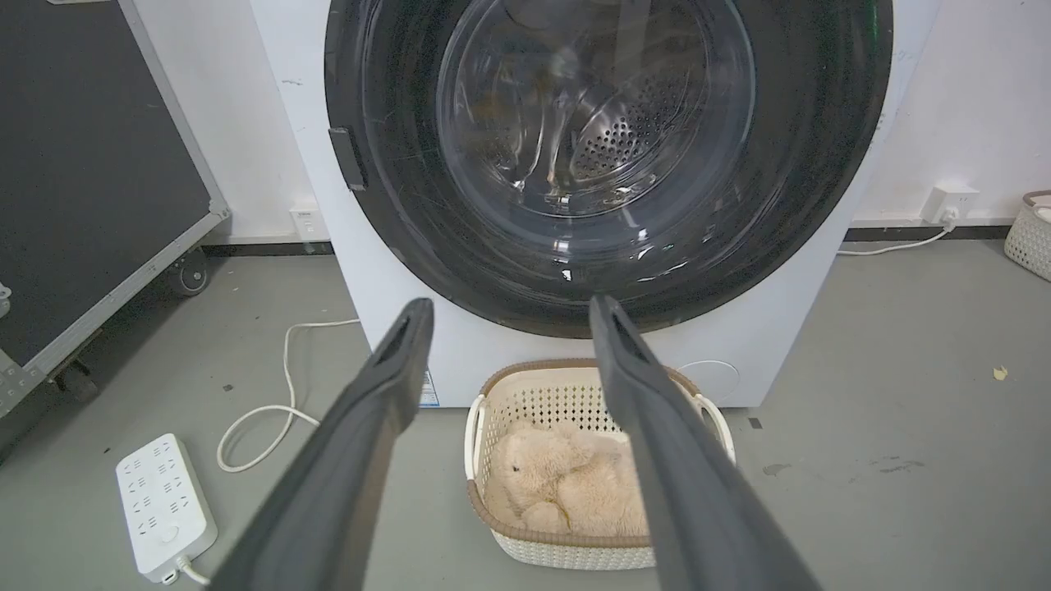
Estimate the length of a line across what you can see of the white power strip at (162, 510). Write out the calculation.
True span ~ 11.2 cm
Edge pixels: (126, 524), (204, 494)
Span in the image = sqrt((204 - 126)**2 + (524 - 494)**2) = 84 px
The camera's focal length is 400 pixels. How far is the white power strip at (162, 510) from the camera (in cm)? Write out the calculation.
Distance from the camera = focal length * true span / span in the image = 400 * 11.2 / 84 = 53.3 cm
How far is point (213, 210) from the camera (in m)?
1.054
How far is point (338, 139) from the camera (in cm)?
36.9
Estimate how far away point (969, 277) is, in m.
0.901
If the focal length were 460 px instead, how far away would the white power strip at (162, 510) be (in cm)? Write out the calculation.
Distance from the camera = focal length * true span / span in the image = 460 * 11.2 / 84 = 61.3 cm
